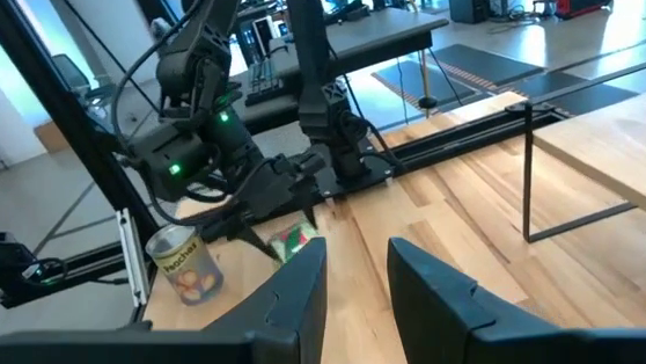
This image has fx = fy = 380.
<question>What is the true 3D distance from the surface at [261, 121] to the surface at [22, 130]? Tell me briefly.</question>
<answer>Straight line: 4.72 m.</answer>
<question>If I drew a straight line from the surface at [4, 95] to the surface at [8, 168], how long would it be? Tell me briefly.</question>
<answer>About 1.14 m, straight-line.</answer>
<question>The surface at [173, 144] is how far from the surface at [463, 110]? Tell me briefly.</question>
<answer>It's about 0.62 m.</answer>
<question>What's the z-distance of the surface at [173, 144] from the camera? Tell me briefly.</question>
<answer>It's 0.40 m away.</answer>
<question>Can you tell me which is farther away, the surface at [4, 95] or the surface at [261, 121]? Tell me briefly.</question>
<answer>The surface at [4, 95] sits farther back.</answer>
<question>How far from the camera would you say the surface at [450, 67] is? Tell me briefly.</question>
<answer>Maybe 3.62 m.</answer>
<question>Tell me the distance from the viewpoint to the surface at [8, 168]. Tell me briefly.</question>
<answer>4.79 m or so.</answer>
